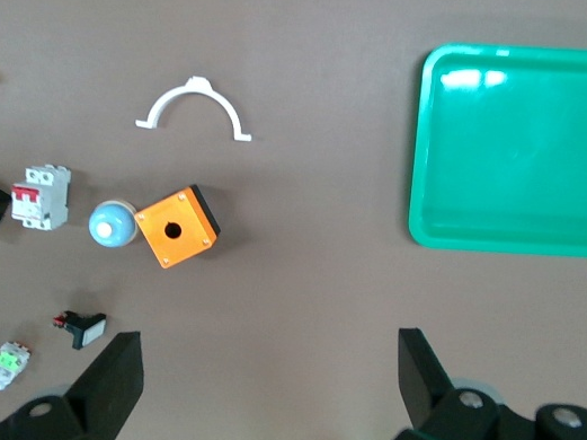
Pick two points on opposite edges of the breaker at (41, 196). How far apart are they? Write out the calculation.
Actual size: about 6.9 cm
Endpoints: (12, 194), (67, 199)
Size in pixels = sqrt((67 - 12)^2 + (199 - 194)^2) = 55 px
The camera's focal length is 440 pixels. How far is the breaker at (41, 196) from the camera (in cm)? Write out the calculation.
Distance from the camera = focal length * actual size / size in pixels = 440 * 6.9 / 55 = 55.2 cm
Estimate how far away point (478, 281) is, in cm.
60.8
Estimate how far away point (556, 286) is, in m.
0.607
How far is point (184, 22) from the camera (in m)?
0.562
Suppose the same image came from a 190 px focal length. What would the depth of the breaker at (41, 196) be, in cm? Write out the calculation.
Distance from the camera = focal length * actual size / size in pixels = 190 * 6.9 / 55 = 23.8 cm
